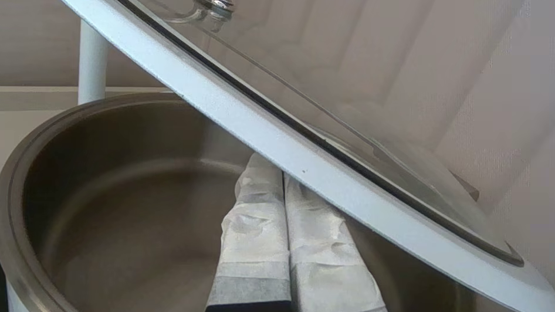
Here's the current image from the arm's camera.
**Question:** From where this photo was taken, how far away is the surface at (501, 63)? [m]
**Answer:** It's 0.356 m away.

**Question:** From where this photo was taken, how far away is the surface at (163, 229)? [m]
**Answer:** It's 0.350 m away.

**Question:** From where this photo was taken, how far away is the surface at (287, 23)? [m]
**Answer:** It's 0.548 m away.

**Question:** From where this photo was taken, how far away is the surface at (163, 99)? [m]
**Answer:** It's 0.364 m away.

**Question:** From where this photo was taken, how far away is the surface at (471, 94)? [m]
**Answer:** It's 0.375 m away.

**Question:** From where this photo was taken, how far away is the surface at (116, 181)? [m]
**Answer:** It's 0.354 m away.

